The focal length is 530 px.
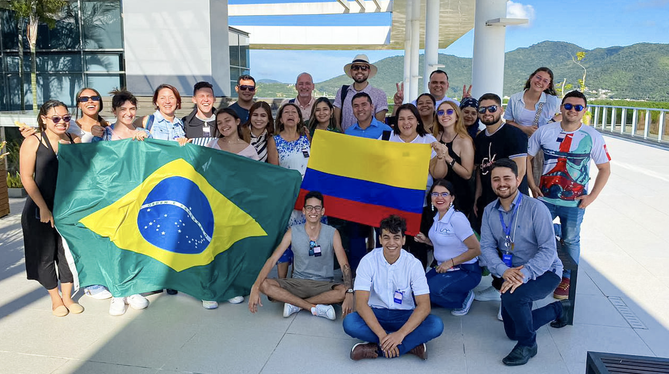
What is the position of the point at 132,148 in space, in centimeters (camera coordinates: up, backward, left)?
(36, -489, 186)

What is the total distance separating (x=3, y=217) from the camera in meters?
8.20

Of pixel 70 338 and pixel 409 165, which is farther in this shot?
pixel 409 165

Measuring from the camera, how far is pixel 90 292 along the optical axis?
5125mm

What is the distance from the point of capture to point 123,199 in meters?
4.84

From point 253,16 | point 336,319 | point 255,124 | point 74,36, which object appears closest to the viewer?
point 336,319

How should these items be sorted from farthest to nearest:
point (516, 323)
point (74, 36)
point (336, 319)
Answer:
1. point (74, 36)
2. point (336, 319)
3. point (516, 323)

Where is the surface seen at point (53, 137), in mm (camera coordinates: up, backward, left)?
(435, -4715, 2500)

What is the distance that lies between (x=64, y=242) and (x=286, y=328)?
2.17 metres

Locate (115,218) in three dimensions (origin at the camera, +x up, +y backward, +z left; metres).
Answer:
(-0.29, -4.84, 1.99)

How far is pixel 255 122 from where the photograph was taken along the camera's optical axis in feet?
17.8

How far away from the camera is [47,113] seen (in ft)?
14.6

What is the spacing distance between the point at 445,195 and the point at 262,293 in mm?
2010

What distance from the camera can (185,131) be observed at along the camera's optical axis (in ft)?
17.8

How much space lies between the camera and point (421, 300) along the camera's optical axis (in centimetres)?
390

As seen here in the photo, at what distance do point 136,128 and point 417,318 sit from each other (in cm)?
330

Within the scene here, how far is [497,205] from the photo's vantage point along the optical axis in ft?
13.8

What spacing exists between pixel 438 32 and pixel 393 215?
13365mm

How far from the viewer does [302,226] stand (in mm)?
4801

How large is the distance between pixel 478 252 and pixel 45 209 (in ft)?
12.3

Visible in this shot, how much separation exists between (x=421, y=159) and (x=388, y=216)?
614 mm

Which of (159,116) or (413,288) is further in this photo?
(159,116)

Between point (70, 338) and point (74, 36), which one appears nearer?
point (70, 338)
